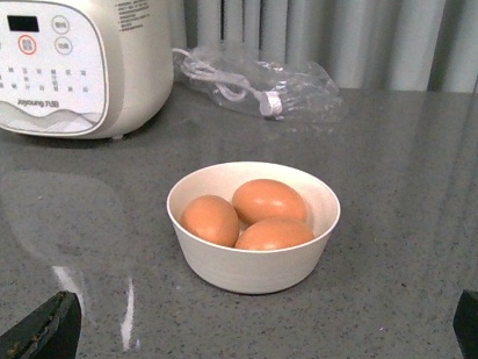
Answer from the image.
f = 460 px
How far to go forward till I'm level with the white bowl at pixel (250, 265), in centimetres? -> 15.0cm
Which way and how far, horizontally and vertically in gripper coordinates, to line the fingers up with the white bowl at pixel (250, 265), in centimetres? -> right 0.9cm, then down 10.7cm
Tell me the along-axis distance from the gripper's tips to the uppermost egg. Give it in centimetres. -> 22.2cm
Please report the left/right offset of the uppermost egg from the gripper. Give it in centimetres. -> right 2.7cm
